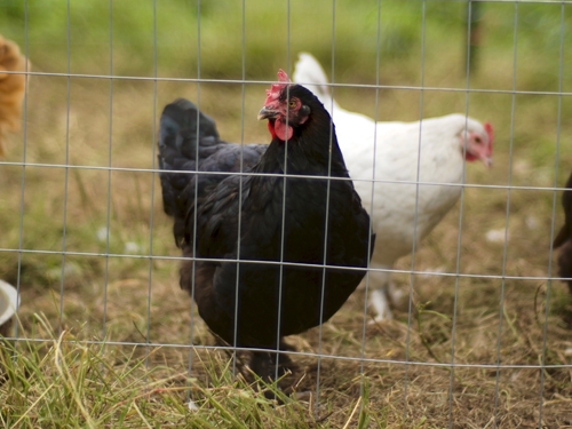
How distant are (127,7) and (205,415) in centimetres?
608

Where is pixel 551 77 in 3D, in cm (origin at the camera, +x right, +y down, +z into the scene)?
(213, -110, 701)

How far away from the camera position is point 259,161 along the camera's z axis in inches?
106

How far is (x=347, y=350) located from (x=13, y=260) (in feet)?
5.87

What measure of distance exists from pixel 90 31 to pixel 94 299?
4516 mm

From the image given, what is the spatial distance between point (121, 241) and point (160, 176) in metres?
0.98

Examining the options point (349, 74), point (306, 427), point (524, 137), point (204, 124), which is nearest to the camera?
point (306, 427)

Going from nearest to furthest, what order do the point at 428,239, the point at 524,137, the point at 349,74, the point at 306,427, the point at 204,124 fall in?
1. the point at 306,427
2. the point at 204,124
3. the point at 428,239
4. the point at 524,137
5. the point at 349,74

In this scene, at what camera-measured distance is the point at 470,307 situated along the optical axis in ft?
12.3

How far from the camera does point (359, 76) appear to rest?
726 cm

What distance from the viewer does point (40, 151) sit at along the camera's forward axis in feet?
18.2

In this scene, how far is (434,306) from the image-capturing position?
12.5 ft

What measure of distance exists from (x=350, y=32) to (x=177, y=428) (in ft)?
19.3

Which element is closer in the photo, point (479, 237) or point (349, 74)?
point (479, 237)

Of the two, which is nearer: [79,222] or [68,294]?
[68,294]

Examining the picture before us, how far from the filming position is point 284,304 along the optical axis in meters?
2.68

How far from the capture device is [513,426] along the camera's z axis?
8.57 ft

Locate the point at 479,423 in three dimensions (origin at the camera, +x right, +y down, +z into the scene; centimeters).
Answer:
(58, 62, 261)

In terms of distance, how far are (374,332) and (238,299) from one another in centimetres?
107

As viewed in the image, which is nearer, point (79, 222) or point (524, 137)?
point (79, 222)

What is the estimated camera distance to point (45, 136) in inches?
228

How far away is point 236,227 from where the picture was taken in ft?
8.88

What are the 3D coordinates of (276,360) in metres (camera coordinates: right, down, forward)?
(-0.03, 0.46, 2.75)
